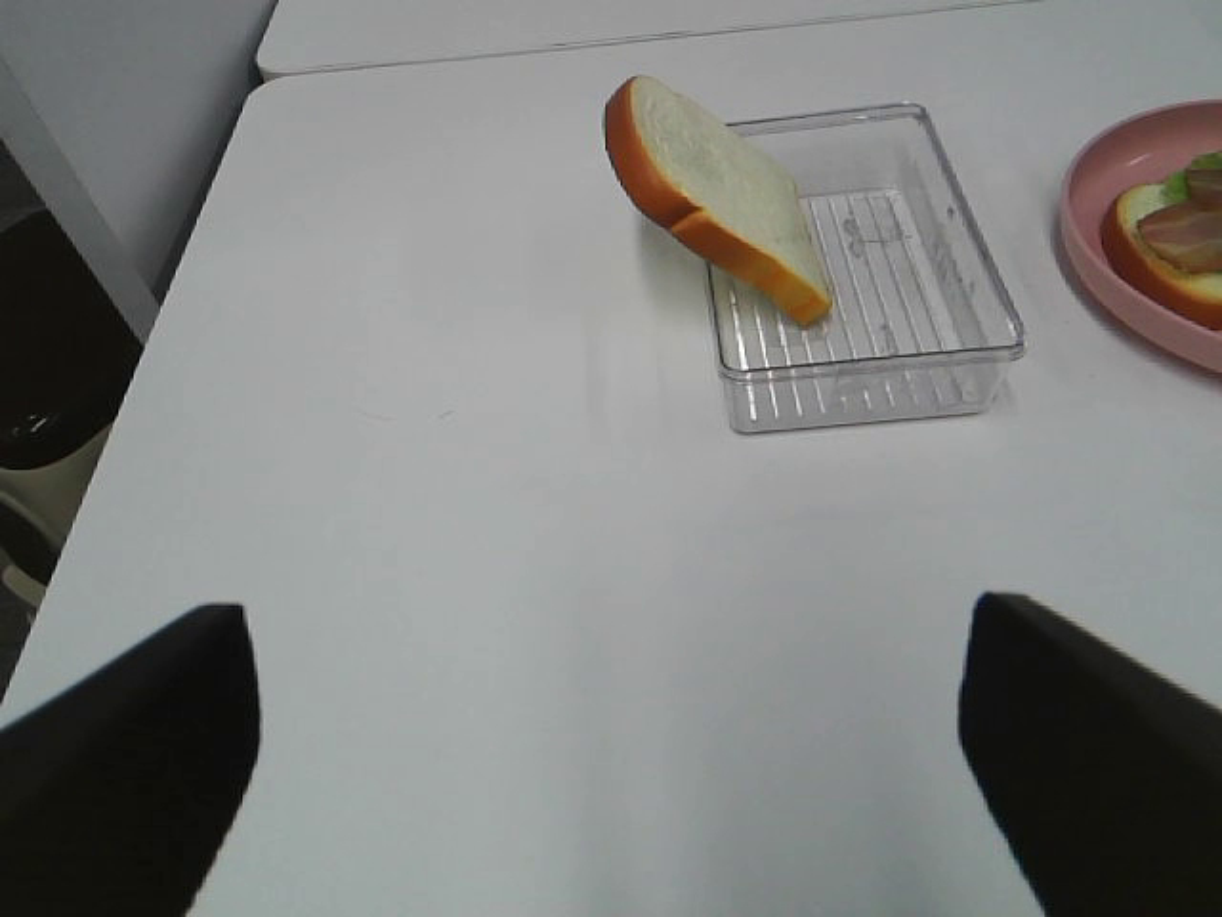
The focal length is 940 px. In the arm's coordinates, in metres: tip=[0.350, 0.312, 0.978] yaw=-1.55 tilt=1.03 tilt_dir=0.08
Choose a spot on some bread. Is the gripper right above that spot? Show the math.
Bread: pixel (690, 172)
Going straight down, the gripper lands: below the image
Offset right in the image ≈ 0.026 m
Offset up in the image ≈ 0.313 m
Image right, in the arm's axes = (cos(yaw), sin(yaw)) = (cos(-1.55), sin(-1.55)) = (0.021, -1.000)
Image up, in the arm's axes = (-sin(yaw), cos(yaw)) = (1.000, 0.021)
Move = offset right × image right + offset up × image up = 0.026 × (0.021, -1.000) + 0.313 × (1.000, 0.021) = (0.314, -0.019) m
Target = tip + move = (0.350, 0.312) + (0.314, -0.019) = (0.664, 0.293) m
Distance to move = √(0.314² + (-0.019)²) = 0.315 m
Lined up (within 0.02 m)? 0.315 ≥ 0.02, so no
